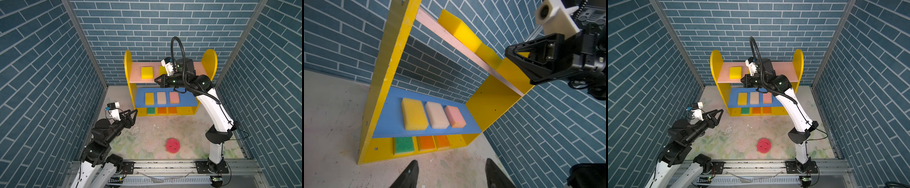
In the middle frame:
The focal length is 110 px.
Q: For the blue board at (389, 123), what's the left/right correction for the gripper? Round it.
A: 0.17m left
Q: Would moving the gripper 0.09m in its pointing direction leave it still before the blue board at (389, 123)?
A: yep
